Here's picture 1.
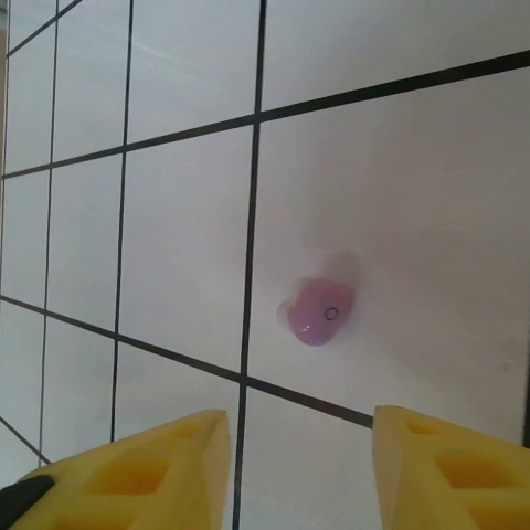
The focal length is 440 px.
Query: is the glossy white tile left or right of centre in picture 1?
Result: left
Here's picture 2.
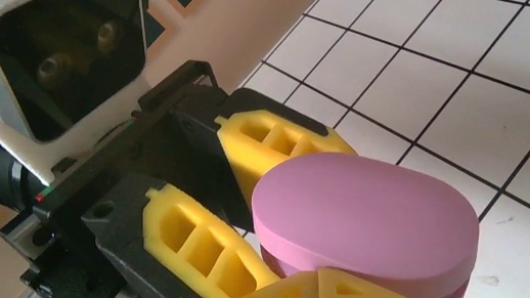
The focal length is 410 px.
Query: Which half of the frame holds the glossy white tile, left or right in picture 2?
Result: right
